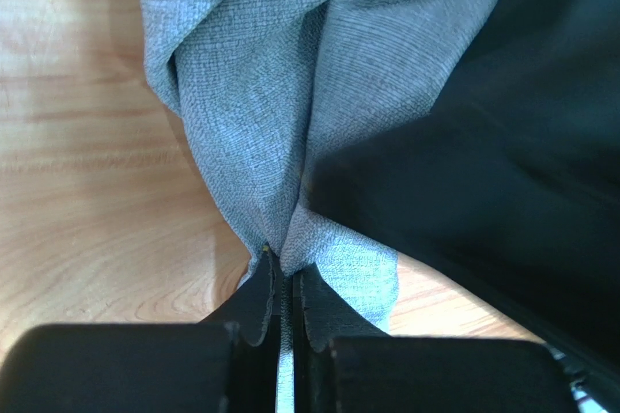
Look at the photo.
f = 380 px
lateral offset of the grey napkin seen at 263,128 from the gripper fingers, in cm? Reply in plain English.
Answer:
0.8 cm left, roughly.
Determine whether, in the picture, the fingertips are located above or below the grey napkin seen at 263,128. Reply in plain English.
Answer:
The fingertips appear below the grey napkin seen at 263,128 in the picture.
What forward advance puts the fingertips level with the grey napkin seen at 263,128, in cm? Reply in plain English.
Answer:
I'd say 0.9 cm.
